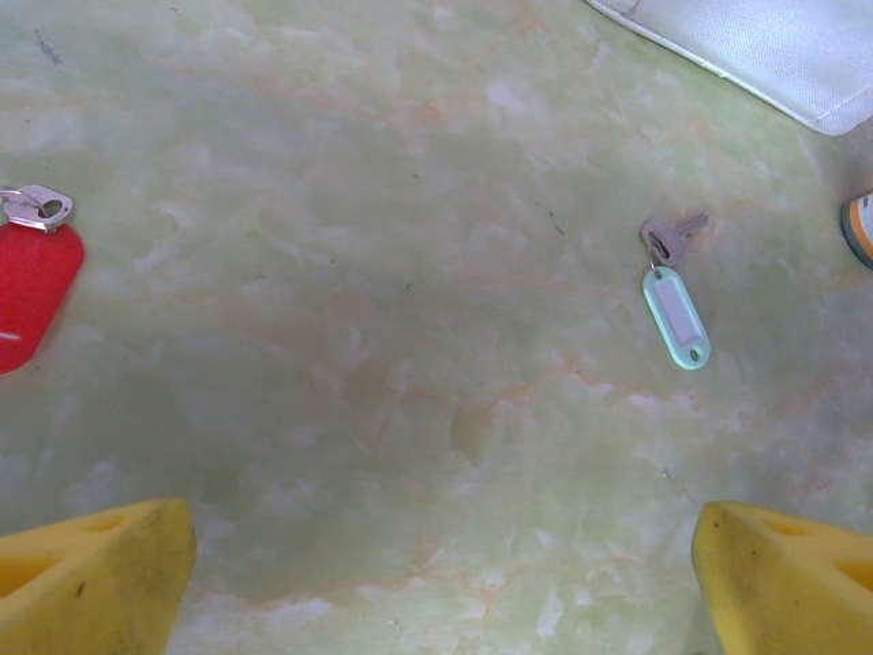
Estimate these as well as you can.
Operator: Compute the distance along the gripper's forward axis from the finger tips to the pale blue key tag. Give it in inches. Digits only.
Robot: 5.9
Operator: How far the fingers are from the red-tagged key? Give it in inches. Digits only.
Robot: 5.2
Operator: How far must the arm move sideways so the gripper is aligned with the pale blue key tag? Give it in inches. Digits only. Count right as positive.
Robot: +4.0
